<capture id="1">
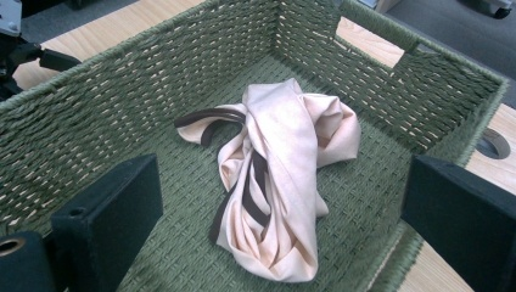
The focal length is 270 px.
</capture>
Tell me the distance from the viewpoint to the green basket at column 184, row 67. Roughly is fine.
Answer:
279 millimeters
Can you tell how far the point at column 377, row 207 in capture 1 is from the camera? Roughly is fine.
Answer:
276 millimeters
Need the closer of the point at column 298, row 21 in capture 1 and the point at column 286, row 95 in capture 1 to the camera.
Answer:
the point at column 286, row 95 in capture 1
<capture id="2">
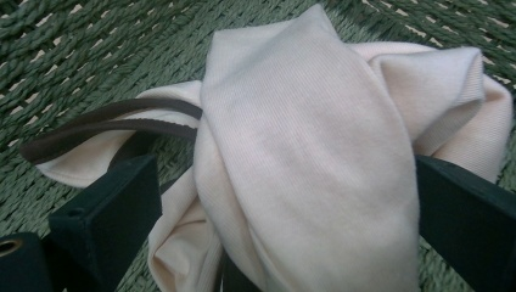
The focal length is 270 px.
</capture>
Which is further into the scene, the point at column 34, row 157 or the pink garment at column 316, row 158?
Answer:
the point at column 34, row 157
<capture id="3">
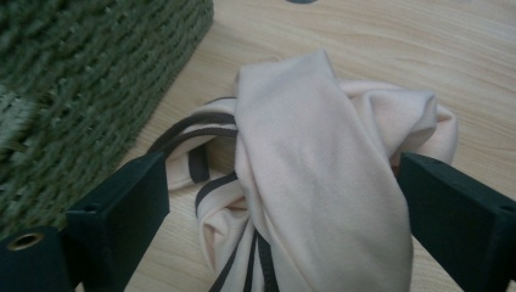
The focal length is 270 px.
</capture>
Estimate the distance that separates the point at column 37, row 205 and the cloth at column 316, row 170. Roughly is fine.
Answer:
134 millimeters
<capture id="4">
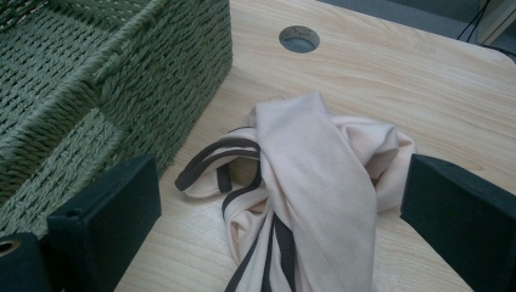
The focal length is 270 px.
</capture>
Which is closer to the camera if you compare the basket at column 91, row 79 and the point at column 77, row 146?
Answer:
the basket at column 91, row 79
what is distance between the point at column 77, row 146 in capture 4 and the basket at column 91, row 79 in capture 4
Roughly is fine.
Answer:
136 millimeters
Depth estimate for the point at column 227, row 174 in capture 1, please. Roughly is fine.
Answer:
272 millimeters
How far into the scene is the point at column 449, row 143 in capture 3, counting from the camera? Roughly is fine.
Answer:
127 millimeters
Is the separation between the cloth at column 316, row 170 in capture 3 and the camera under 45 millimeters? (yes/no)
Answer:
no
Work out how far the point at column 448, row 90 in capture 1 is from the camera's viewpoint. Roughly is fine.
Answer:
259 millimeters
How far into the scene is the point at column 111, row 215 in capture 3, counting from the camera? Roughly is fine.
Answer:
62 millimeters
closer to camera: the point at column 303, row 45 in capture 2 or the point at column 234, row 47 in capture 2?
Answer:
the point at column 303, row 45 in capture 2
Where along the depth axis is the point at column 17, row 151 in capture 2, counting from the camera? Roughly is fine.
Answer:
136 millimeters
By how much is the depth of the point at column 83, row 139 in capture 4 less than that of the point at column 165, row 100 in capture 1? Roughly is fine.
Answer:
50 millimeters
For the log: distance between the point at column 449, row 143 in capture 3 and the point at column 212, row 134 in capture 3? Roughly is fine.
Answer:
121 millimeters
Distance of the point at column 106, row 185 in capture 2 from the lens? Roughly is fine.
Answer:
68 millimeters
